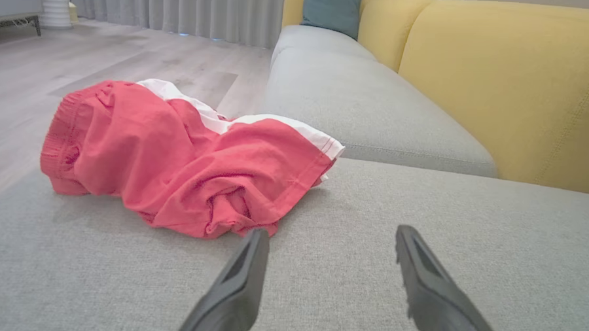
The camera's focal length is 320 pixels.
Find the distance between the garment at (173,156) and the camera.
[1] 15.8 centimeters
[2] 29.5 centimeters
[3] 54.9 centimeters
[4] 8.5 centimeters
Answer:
[2] 29.5 centimeters
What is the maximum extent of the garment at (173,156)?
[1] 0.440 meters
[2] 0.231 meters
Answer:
[2] 0.231 meters
